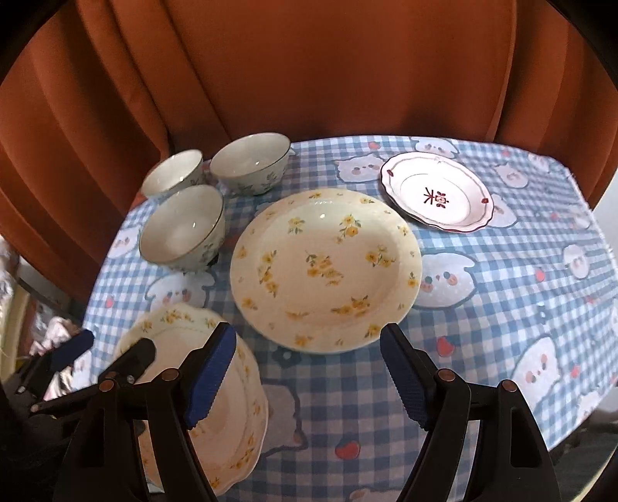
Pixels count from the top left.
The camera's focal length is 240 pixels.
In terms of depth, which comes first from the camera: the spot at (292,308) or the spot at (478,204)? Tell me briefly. Pretty sure it's the spot at (292,308).
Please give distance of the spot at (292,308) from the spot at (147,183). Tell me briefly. About 13.8 inches apart.
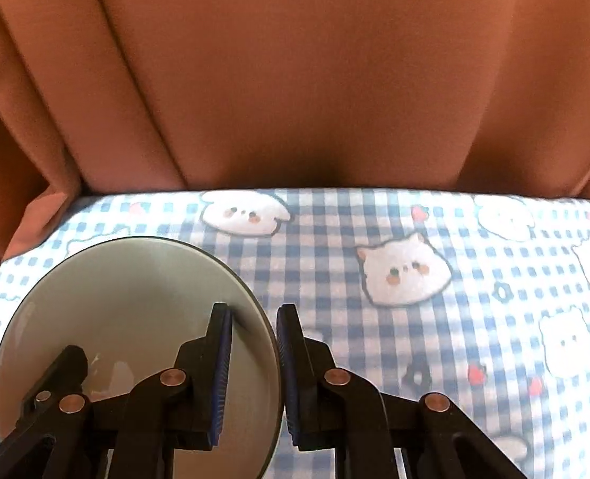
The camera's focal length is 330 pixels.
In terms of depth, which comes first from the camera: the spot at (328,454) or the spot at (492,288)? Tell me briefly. Pretty sure it's the spot at (328,454).
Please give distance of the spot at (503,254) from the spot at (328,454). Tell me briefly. About 11.5 inches apart.
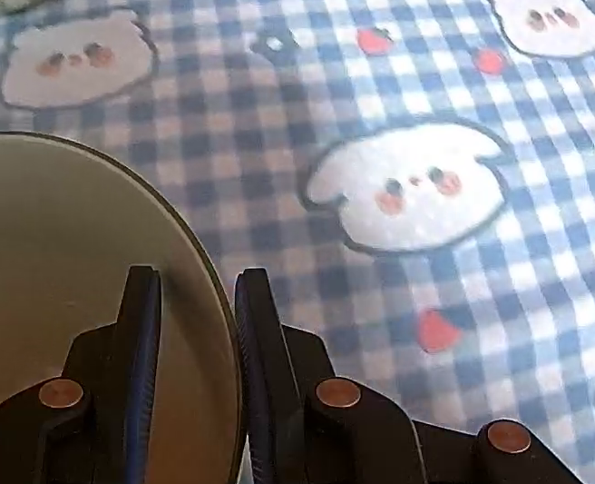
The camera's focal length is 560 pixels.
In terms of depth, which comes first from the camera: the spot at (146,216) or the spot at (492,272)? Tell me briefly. Pretty sure it's the spot at (146,216).
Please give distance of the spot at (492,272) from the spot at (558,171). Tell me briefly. About 3.2 inches apart.
